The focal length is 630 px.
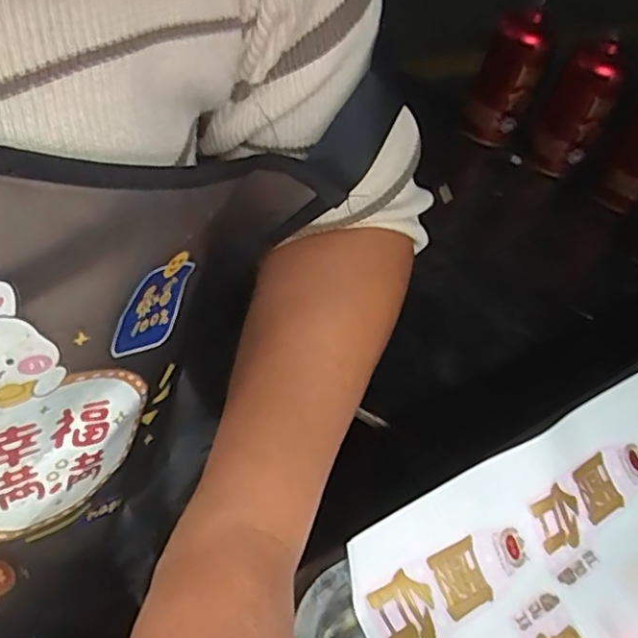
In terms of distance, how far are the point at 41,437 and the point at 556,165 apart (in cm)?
82.3

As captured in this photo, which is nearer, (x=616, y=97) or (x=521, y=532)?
(x=521, y=532)

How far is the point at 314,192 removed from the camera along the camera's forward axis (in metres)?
0.27

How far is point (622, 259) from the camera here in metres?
0.83

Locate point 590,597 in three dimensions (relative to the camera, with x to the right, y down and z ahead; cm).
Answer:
(13.2, 13.6, 30.4)

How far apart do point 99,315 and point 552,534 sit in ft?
0.80

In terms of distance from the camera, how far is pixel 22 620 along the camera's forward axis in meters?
0.29

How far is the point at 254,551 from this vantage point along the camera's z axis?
0.628 feet

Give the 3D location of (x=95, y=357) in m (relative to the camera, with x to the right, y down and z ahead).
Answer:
(-0.078, 0.014, 0.219)

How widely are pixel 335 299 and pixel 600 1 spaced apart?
0.72 meters

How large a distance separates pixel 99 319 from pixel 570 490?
250 millimetres

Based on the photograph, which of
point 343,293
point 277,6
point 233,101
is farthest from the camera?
point 343,293

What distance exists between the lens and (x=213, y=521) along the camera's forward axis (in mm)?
194

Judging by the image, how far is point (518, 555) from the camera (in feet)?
1.00

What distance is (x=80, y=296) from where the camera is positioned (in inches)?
7.90

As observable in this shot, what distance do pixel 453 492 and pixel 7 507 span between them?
0.20m

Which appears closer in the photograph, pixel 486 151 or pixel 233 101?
pixel 233 101

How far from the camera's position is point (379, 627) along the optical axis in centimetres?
26.7

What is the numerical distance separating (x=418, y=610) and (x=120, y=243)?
204 mm

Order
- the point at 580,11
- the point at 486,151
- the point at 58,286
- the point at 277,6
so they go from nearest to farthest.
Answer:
the point at 58,286 → the point at 277,6 → the point at 580,11 → the point at 486,151

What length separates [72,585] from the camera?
0.30 metres

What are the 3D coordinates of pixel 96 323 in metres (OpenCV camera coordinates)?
(-0.074, 0.002, 0.211)
